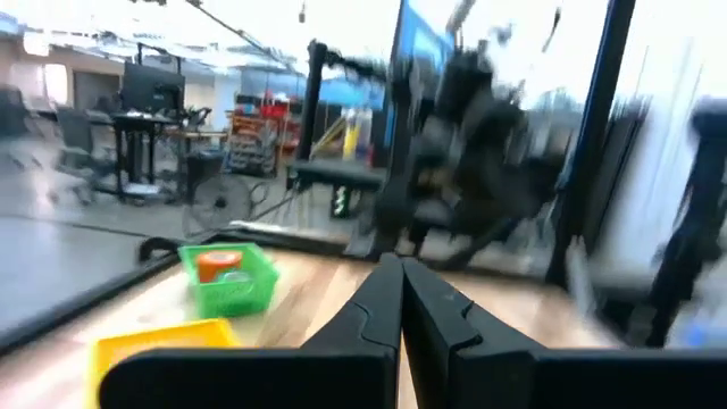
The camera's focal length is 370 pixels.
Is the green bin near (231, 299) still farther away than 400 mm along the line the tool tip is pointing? No.
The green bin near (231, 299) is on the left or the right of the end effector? Left.
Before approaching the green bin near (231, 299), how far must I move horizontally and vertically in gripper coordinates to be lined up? Left: 181 mm, down: 209 mm.
